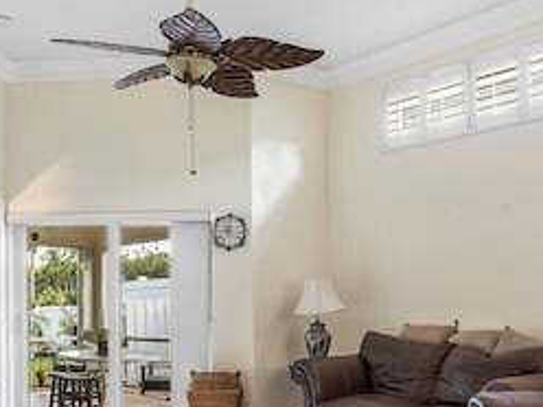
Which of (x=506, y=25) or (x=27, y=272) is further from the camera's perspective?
(x=27, y=272)

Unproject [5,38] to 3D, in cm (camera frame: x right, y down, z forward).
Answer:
(-209, -127, 572)

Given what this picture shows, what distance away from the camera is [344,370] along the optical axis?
17.0ft

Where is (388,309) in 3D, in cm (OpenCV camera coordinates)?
(100, 92, 596)

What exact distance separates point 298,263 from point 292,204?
1.76 ft

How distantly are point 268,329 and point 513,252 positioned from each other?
217cm

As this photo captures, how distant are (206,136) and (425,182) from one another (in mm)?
1914

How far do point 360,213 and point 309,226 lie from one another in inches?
19.4

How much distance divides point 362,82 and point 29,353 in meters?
3.84

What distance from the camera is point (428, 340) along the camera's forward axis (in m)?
5.26

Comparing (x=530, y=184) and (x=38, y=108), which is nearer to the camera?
(x=530, y=184)

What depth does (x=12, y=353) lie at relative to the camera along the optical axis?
20.0 ft

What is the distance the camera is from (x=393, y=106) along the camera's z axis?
6170 millimetres

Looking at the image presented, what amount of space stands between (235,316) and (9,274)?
6.59 ft

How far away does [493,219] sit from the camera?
524 centimetres

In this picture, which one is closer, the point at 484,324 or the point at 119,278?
the point at 484,324

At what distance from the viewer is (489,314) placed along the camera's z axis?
5189mm

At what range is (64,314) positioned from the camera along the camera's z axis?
632 cm

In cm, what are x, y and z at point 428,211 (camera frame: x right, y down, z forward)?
(126, 8, 572)

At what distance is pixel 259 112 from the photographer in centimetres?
627

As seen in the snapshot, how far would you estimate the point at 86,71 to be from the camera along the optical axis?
6.30 m
